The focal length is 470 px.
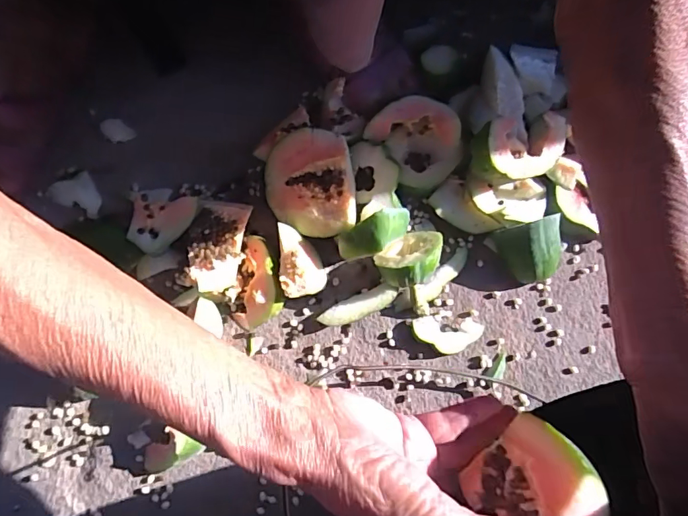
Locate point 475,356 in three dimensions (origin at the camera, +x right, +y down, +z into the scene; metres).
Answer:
(0.130, 0.098, 0.466)

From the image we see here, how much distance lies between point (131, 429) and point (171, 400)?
11.79 inches

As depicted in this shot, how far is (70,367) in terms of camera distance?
18.3 cm

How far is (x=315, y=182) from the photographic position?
44.5 cm

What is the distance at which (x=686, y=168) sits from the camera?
9.25 inches

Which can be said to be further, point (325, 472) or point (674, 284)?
point (674, 284)

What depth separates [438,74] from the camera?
0.500 meters

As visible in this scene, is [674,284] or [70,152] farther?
[70,152]

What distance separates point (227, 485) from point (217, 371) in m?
0.290

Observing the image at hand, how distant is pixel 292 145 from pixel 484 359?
281 millimetres

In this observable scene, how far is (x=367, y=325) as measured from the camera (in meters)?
0.469

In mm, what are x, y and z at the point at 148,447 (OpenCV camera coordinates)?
(-180, 175, 433)

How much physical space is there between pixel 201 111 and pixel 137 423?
319mm

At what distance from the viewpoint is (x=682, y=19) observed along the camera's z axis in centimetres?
23.4

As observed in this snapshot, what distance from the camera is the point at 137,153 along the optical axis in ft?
1.611

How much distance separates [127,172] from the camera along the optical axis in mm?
489

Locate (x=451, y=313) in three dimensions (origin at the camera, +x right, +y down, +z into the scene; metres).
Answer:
(0.109, 0.056, 0.473)

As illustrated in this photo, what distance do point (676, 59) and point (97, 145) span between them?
491 millimetres

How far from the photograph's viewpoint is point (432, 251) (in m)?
0.434

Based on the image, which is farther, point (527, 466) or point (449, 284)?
point (449, 284)

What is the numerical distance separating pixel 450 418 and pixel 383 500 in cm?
8.0

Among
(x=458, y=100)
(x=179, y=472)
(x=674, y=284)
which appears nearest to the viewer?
(x=674, y=284)

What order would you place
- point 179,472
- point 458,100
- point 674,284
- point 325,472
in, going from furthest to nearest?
point 458,100 > point 179,472 > point 674,284 > point 325,472
